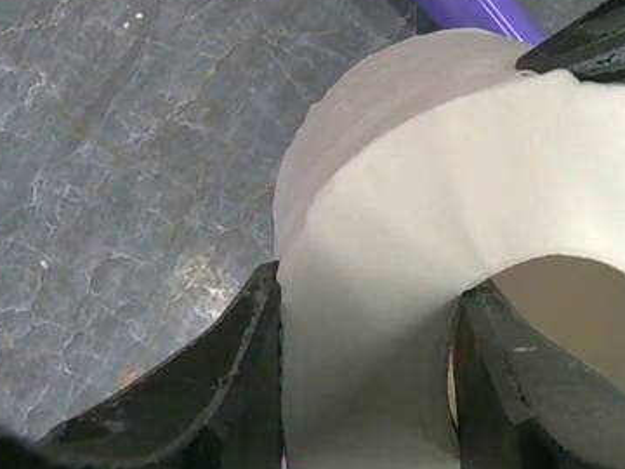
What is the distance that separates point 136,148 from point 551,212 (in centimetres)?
26.7

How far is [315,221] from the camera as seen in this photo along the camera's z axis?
0.12 meters

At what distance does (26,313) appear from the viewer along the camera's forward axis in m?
0.36

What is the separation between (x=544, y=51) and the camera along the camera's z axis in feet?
0.40

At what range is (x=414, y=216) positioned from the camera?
11.8 centimetres

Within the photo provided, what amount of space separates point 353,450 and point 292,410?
36 millimetres

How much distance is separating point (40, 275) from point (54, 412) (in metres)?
0.06

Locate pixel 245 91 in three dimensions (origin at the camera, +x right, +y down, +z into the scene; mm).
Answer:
(-30, -67, 352)

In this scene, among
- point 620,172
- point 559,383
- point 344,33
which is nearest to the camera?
point 559,383

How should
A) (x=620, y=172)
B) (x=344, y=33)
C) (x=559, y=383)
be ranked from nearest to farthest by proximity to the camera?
(x=559, y=383)
(x=620, y=172)
(x=344, y=33)

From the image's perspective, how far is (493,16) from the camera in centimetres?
31.7

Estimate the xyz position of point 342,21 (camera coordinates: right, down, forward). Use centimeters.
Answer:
(1.5, -10.0, 35.0)

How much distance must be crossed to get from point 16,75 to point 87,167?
0.172 ft

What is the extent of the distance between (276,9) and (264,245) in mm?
111

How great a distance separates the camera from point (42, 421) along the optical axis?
363 millimetres

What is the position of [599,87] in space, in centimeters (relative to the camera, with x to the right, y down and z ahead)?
(4.5, -2.3, 11.1)

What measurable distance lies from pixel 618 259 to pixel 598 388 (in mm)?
43

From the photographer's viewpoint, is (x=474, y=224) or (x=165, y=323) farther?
(x=165, y=323)

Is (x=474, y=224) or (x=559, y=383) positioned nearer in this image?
(x=559, y=383)

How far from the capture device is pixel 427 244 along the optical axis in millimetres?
119

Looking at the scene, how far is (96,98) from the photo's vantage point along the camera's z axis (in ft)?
1.16

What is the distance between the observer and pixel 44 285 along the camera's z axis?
1.178 ft

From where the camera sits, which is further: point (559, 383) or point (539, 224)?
point (539, 224)
